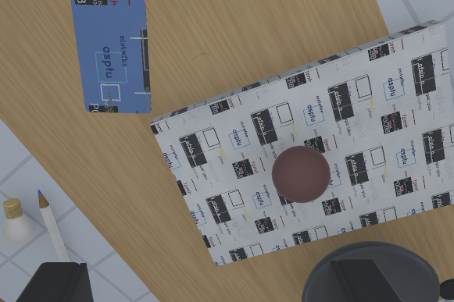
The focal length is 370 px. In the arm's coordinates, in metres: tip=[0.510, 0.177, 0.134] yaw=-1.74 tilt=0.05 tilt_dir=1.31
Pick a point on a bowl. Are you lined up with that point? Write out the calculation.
Bowl: pixel (395, 268)
Spot straight below the gripper: (221, 78)
Error right in the picture ≈ 0.169 m
Error up in the picture ≈ -0.179 m
Picture right, in the arm's axes = (cos(yaw), sin(yaw)) = (cos(-1.74), sin(-1.74)) = (-0.168, -0.986)
Picture up, in the arm's axes = (-sin(yaw), cos(yaw)) = (0.986, -0.168)
Move = error right × picture right + error up × picture up = 0.169 × (-0.168, -0.986) + (-0.179) × (0.986, -0.168) = (-0.205, -0.137) m
New position = tip + move = (0.510, 0.177) + (-0.205, -0.137) = (0.305, 0.040) m
Length of the move = √((-0.205)² + (-0.137)²) = 0.247 m
Lined up (within 0.02 m)? 0.247 ≥ 0.02, so no
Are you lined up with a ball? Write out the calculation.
Ball: pixel (301, 174)
Spot straight below the gripper: (221, 78)
Error right in the picture ≈ 0.057 m
Error up in the picture ≈ -0.052 m
Picture right, in the arm's axes = (cos(yaw), sin(yaw)) = (cos(-1.74), sin(-1.74)) = (-0.168, -0.986)
Picture up, in the arm's axes = (-sin(yaw), cos(yaw)) = (0.986, -0.168)
Move = error right × picture right + error up × picture up = 0.057 × (-0.168, -0.986) + (-0.052) × (0.986, -0.168) = (-0.061, -0.047) m
New position = tip + move = (0.510, 0.177) + (-0.061, -0.047) = (0.449, 0.130) m
Length of the move = √((-0.061)² + (-0.047)²) = 0.077 m
Lined up (within 0.02 m)? 0.077 ≥ 0.02, so no
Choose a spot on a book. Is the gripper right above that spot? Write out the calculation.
Book: pixel (337, 113)
Spot straight below the gripper: (221, 78)
Error right in the picture ≈ 0.088 m
Error up in the picture ≈ -0.022 m
Picture right, in the arm's axes = (cos(yaw), sin(yaw)) = (cos(-1.74), sin(-1.74)) = (-0.168, -0.986)
Picture up, in the arm's axes = (-sin(yaw), cos(yaw)) = (0.986, -0.168)
Move = error right × picture right + error up × picture up = 0.088 × (-0.168, -0.986) + (-0.022) × (0.986, -0.168) = (-0.036, -0.083) m
New position = tip + move = (0.510, 0.177) + (-0.036, -0.083) = (0.474, 0.094) m
Length of the move = √((-0.036)² + (-0.083)²) = 0.090 m
Lined up (within 0.02 m)? 0.090 ≥ 0.02, so no
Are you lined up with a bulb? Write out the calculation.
Bulb: pixel (16, 223)
Spot straight below the gripper: (221, 78)
Error right in the picture ≈ -0.179 m
Error up in the picture ≈ -0.126 m
Picture right, in the arm's axes = (cos(yaw), sin(yaw)) = (cos(-1.74), sin(-1.74)) = (-0.168, -0.986)
Picture up, in the arm's axes = (-sin(yaw), cos(yaw)) = (0.986, -0.168)
Move = error right × picture right + error up × picture up = -0.179 × (-0.168, -0.986) + (-0.126) × (0.986, -0.168) = (-0.094, 0.198) m
New position = tip + move = (0.510, 0.177) + (-0.094, 0.198) = (0.416, 0.375) m
Length of the move = √((-0.094)² + 0.198²) = 0.219 m
Lined up (within 0.02 m)? 0.219 ≥ 0.02, so no
